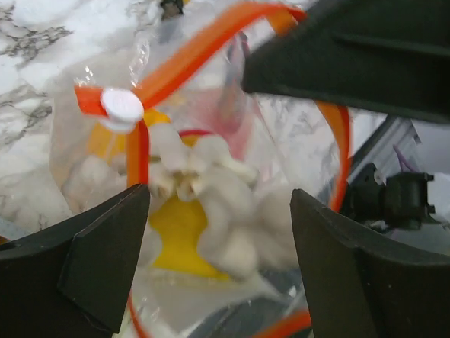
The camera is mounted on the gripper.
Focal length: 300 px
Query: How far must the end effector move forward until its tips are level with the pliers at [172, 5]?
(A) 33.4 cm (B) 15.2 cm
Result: A
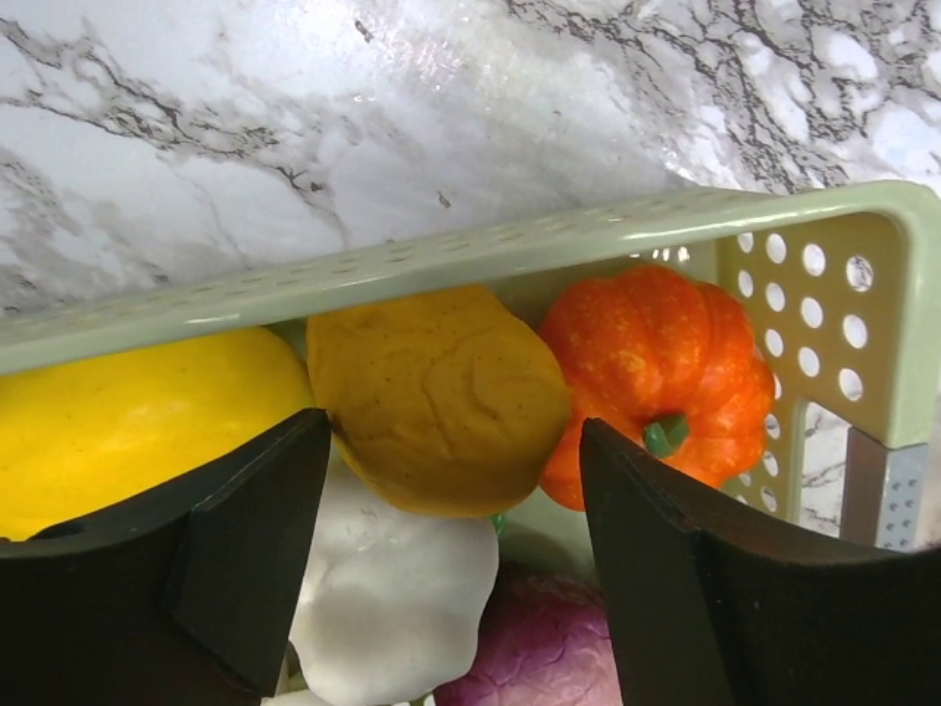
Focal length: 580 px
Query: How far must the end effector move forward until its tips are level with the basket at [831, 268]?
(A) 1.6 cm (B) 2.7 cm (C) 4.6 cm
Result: B
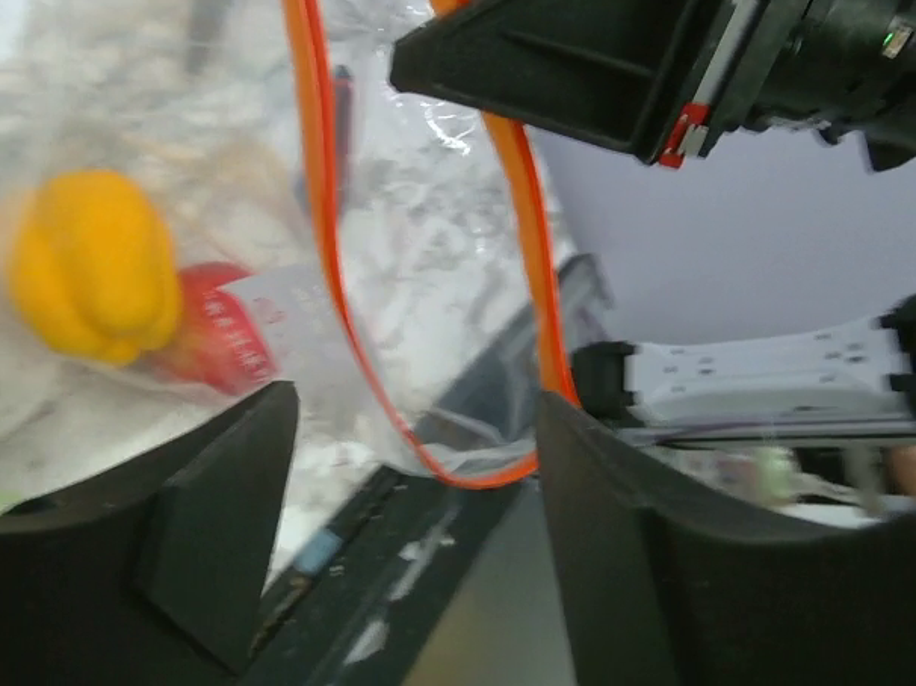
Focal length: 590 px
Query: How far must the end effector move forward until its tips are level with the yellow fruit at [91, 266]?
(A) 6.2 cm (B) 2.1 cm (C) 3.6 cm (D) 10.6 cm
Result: D
